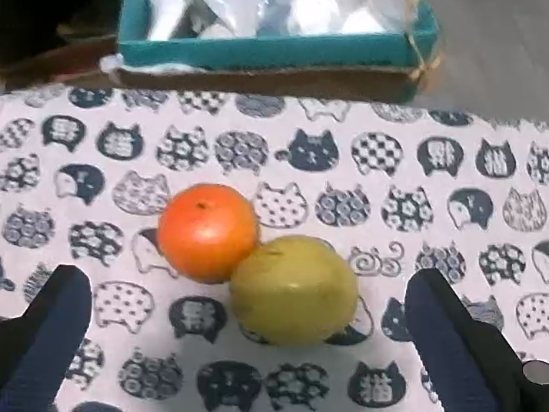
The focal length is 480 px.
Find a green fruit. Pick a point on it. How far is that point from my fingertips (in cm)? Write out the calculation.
Where the fingertips would meet: at (252, 282), depth ≈ 12.9 cm
Green fruit: at (292, 290), depth ≈ 26.2 cm
Forward = object depth - fingertip depth = 26.2 - 12.9 = 13.3 cm
Right of the fingertips ≈ 2.4 cm
Down from the fingertips ≈ 4.3 cm
Straight-line distance = √(forward² + right² + down²) = √(13.3² + 2.4² + 4.3²) = 14.2 cm
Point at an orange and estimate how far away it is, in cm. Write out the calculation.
Pixel: (207, 228)
Edge pixels: (174, 267), (239, 193)
Apparent span = √((239 - 174)² + (267 - 193)²) = 98 px
Physical span ≈ 6.3 cm
Distance from the camera = focal length · physical span / apparent span = 480 · 6.3 / 98 = 30.9 cm
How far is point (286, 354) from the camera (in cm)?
29.5
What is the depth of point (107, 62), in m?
0.522
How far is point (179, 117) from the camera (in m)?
0.381
